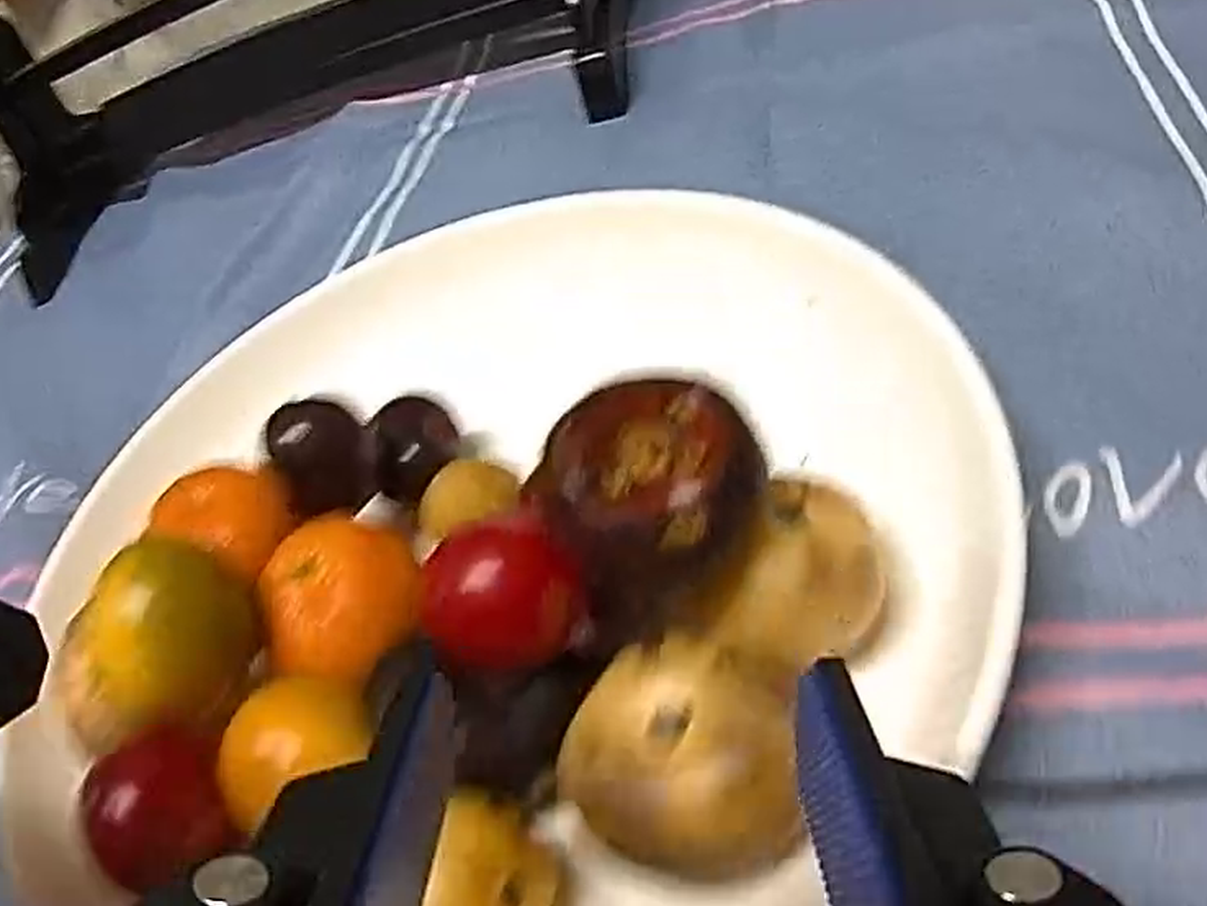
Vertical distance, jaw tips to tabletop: 6.6 cm
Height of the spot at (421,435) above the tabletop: 2.4 cm
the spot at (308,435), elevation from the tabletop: 4.7 cm
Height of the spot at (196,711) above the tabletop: 3.9 cm
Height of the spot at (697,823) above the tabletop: 2.9 cm
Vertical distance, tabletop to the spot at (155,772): 4.2 cm
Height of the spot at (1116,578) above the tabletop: 0.0 cm
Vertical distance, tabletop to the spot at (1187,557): 0.0 cm
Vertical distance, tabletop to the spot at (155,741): 4.2 cm
